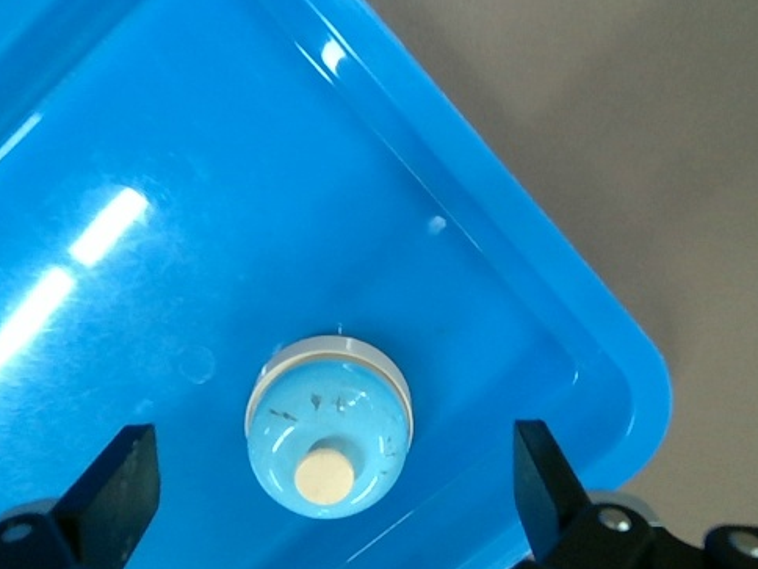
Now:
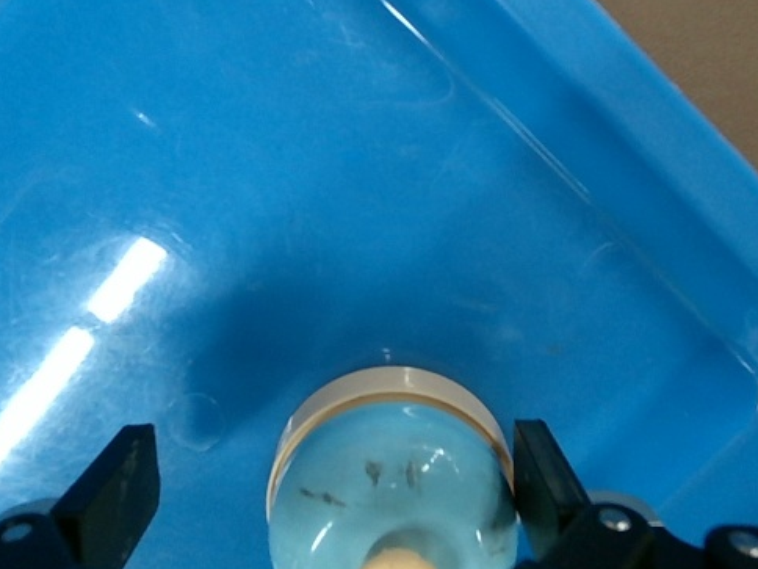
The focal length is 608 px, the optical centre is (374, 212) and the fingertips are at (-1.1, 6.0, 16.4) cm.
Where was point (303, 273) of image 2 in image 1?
[276, 271]
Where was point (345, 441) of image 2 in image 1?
[301, 381]
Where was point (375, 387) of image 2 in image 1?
[324, 349]
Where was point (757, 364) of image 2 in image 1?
[574, 352]
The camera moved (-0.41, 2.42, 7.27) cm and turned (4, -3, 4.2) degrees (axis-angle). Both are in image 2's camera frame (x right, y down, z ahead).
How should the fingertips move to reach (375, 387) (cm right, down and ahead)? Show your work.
Same point in image 1: (324, 349)
Lens distortion: small
Corrected for the turn = (324, 349) rotated by (-4, 3, -4.2) degrees = (367, 396)
Shift in y = 396 - 387 = 9 px, too small to triangulate
Estimated depth ~ 15.0 cm
Right of the camera = (x - centre x) * depth / focal length = (375 - 374) * 15.0 / 608 = 0.0 cm
Down from the camera = (y - centre y) * depth / focal length = (387 - 212) * 15.0 / 608 = 4.3 cm
From the fingertips = (right, down, depth) - fingertips = (0.0, 4.3, 15.0) - (-1.1, 6.0, 16.4) = (1.1, -1.7, -1.4) cm
Between the fingers? maybe
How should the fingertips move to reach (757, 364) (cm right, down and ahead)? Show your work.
Same point in image 1: (574, 352)
Lens distortion: small
Corrected for the turn = (574, 352) rotated by (-4, 3, -4.2) degrees = (626, 384)
Shift in x = 626 - 757 = -131 px
Pixels from centre = 626 - 374 = 252 px
Depth = (focal length * move right - pixels from centre * move ahead) / shift = (608 * (-0.41) - 252 * 7.27) / (-131) = (-249.28 - 1832.04) / (-131) = -2081.32 / (-131) = 15.9 cm
Right of the camera = (x - centre x) * depth / focal length = (757 - 374) * 15.9 / 608 = 10.0 cm
Down from the camera = (y - centre y) * depth / focal length = (364 - 212) * 15.9 / 608 = 4.0 cm
From the fingertips = (right, down, depth) - fingertips = (10.0, 4.0, 15.9) - (-1.1, 6.0, 16.4) = (11.1, -2.0, -0.5) cm
Between the fingers? no
